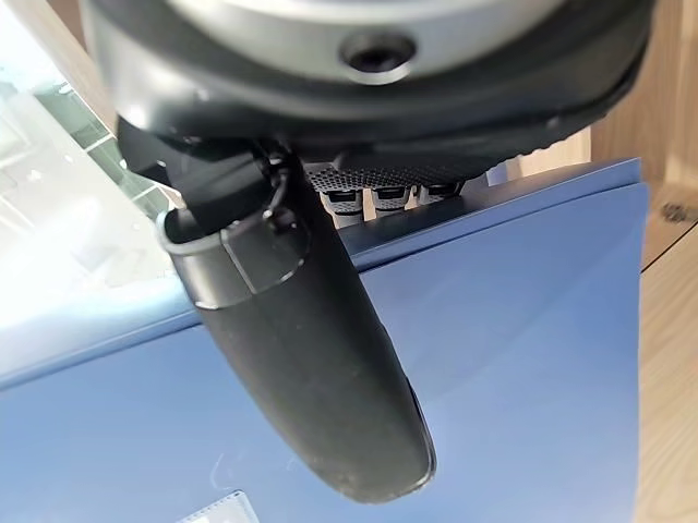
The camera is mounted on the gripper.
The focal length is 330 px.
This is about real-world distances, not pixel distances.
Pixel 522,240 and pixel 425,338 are 4 cm apart.
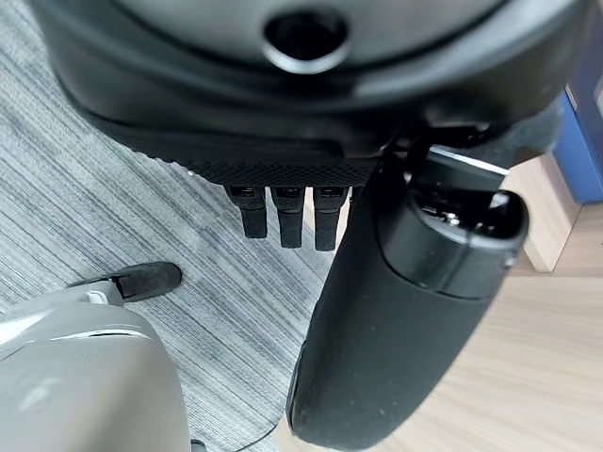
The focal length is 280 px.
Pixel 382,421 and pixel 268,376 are 63 cm apart.
